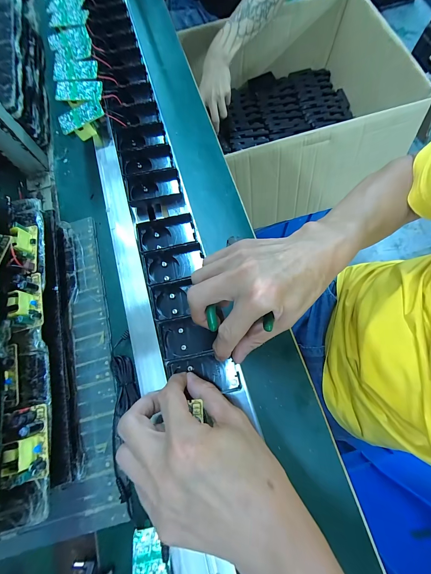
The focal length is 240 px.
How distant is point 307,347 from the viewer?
0.416m

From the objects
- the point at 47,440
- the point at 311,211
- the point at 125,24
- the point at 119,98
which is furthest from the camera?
the point at 311,211

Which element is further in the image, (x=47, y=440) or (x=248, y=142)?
(x=248, y=142)

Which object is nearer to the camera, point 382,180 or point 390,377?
point 382,180

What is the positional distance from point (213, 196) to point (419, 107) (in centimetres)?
47.6

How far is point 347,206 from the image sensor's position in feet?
0.892

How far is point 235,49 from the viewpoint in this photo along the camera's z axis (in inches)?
22.43

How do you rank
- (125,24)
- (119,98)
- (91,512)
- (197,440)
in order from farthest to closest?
(125,24) > (119,98) > (91,512) > (197,440)

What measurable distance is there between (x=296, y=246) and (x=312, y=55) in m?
0.853

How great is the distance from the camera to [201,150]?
42.4cm

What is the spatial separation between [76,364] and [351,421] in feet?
1.427

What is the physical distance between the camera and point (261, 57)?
649 millimetres

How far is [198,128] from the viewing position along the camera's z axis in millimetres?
430

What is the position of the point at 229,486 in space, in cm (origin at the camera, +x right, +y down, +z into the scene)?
(0.9, 12.7, 15.0)

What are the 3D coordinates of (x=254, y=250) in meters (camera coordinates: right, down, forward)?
(0.036, -0.034, 0.217)

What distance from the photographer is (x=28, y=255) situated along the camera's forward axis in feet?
0.914

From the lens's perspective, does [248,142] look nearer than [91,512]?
No

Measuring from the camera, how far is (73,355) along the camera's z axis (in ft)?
1.024

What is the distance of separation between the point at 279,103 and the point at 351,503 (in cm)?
89.0

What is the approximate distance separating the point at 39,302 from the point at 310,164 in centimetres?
56.3

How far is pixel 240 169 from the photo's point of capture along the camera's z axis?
0.489 meters

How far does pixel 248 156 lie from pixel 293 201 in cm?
17.3

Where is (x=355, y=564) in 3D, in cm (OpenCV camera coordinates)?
(15.2, 30.2, 25.8)
